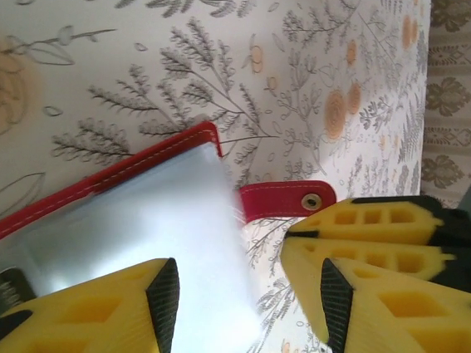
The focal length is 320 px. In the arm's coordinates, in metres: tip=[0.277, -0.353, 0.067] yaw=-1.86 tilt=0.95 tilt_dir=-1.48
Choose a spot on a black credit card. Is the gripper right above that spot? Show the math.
Black credit card: at (7, 290)
Spot straight below the gripper: (155, 237)
Error right in the picture ~ -0.048 m
Error up in the picture ~ 0.003 m
Picture right, in the arm's axes = (cos(yaw), sin(yaw)) = (cos(-1.86), sin(-1.86)) = (-0.285, -0.958)
Picture up, in the arm's axes = (-sin(yaw), cos(yaw)) = (0.958, -0.285)
Move = error right * picture right + error up * picture up = -0.048 * (-0.285, -0.958) + 0.003 * (0.958, -0.285) = (0.017, 0.045) m
Goal = tip + move = (0.277, -0.353) + (0.017, 0.045) = (0.294, -0.308) m
Length of the move = sqrt(0.017**2 + 0.045**2) = 0.048 m
Lined up (within 0.02 m)? 0.048 >= 0.02, so no
